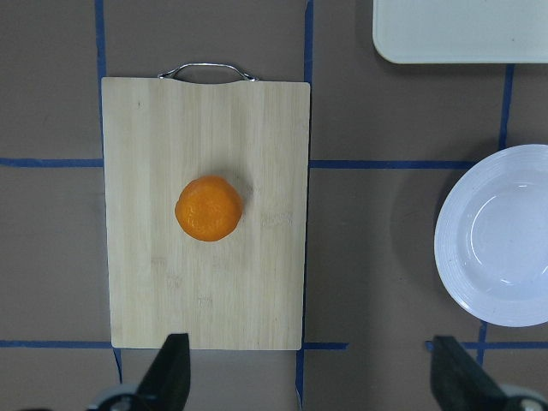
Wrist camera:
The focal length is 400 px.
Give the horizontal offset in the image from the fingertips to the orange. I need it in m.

left 0.084

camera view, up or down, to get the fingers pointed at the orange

up

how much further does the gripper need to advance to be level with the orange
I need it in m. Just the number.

0.264

